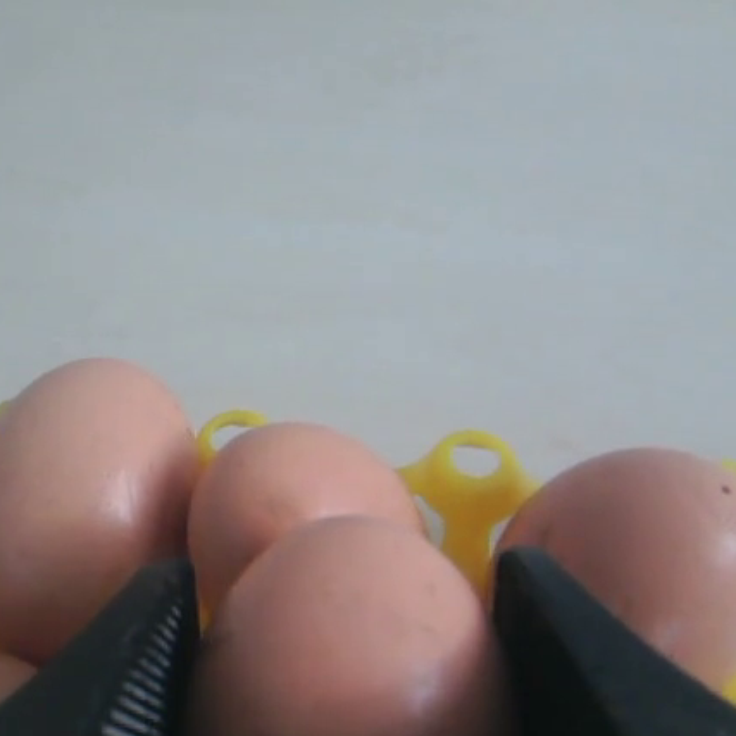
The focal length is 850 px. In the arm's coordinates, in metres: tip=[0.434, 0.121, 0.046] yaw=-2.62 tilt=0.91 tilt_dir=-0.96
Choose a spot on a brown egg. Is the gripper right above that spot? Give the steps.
Brown egg: at (349, 702)
Where the gripper would land: (344, 619)
Error right in the image ≈ 0.003 m
Error up in the image ≈ -0.015 m
Image right, in the arm's axes = (cos(yaw), sin(yaw)) = (cos(-2.62), sin(-2.62)) = (-0.867, -0.498)
Image up, in the arm's axes = (-sin(yaw), cos(yaw)) = (0.498, -0.867)
Move = error right · image right + error up · image up = 0.003 · (-0.867, -0.498) + (-0.015) · (0.498, -0.867) = (-0.010, 0.012) m
Goal = tip + move = (0.434, 0.121) + (-0.010, 0.012) = (0.424, 0.133) m
Distance to move = √((-0.010)² + 0.012²) = 0.016 m
Lined up (within 0.02 m)? 0.016 < 0.02, so yes
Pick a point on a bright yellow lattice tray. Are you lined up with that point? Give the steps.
Bright yellow lattice tray: at (471, 504)
Where the gripper would land: (344, 619)
Error right in the image ≈ 0.022 m
Error up in the image ≈ 0.031 m
Image right, in the arm's axes = (cos(yaw), sin(yaw)) = (cos(-2.62), sin(-2.62)) = (-0.867, -0.498)
Image up, in the arm's axes = (-sin(yaw), cos(yaw)) = (0.498, -0.867)
Move = error right · image right + error up · image up = 0.022 · (-0.867, -0.498) + 0.031 · (0.498, -0.867) = (-0.004, -0.038) m
Goal = tip + move = (0.434, 0.121) + (-0.004, -0.038) = (0.430, 0.083) m
Distance to move = √((-0.004)² + (-0.038)²) = 0.038 m
Lined up (within 0.02 m)? 0.038 ≥ 0.02, so no
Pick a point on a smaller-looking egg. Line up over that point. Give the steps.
Smaller-looking egg: at (285, 474)
Where the gripper would land: (344, 619)
Error right in the image ≈ -0.010 m
Error up in the image ≈ 0.025 m
Image right, in the arm's axes = (cos(yaw), sin(yaw)) = (cos(-2.62), sin(-2.62)) = (-0.867, -0.498)
Image up, in the arm's axes = (-sin(yaw), cos(yaw)) = (0.498, -0.867)
Move = error right · image right + error up · image up = -0.010 · (-0.867, -0.498) + 0.025 · (0.498, -0.867) = (0.021, -0.017) m
Goal = tip + move = (0.434, 0.121) + (0.021, -0.017) = (0.455, 0.104) m
Distance to move = √(0.021² + (-0.017)²) = 0.027 m
Lined up before moving (within 0.02 m)? 0.027 ≥ 0.02, so no
